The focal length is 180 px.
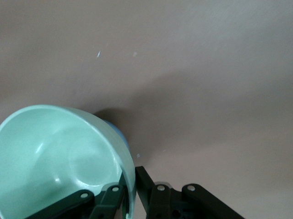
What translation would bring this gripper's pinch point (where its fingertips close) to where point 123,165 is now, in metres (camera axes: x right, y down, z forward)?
(-0.005, -0.022, -0.043)

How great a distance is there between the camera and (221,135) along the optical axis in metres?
0.281

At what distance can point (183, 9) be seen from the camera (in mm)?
243

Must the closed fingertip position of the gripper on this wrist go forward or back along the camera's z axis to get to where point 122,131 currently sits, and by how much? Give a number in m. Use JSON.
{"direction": "forward", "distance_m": 0.134}

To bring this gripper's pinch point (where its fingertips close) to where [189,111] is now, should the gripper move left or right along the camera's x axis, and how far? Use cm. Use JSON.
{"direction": "right", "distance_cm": 7.7}

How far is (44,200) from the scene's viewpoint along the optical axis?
6.34 inches

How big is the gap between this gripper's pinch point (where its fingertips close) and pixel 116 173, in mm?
22

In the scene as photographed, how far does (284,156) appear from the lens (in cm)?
27.5

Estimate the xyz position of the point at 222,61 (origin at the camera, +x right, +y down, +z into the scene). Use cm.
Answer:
(10.8, -7.1, 25.4)

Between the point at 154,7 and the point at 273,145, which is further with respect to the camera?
the point at 273,145

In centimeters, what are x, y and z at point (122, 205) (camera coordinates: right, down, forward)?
(-1.6, 5.8, 10.7)

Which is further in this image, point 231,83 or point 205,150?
point 205,150

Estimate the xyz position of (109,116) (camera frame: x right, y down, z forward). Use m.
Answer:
(-0.063, 0.011, 0.294)

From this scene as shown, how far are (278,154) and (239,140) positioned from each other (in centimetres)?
6.4

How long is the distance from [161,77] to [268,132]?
0.185 meters

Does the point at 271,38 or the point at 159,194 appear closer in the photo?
the point at 159,194

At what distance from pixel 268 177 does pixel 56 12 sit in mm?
420

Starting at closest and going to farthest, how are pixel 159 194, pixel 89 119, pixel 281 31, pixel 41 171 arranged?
1. pixel 159 194
2. pixel 89 119
3. pixel 41 171
4. pixel 281 31

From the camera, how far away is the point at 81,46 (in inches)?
10.65

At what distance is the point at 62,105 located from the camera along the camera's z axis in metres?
0.297

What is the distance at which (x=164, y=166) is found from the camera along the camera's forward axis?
1.002 feet

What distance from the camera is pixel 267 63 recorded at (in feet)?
0.811

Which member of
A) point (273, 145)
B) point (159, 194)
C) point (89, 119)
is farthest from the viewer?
point (273, 145)

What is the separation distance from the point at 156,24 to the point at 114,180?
0.694ft

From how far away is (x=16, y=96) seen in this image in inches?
11.90

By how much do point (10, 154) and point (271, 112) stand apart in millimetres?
324

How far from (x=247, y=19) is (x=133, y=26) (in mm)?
157
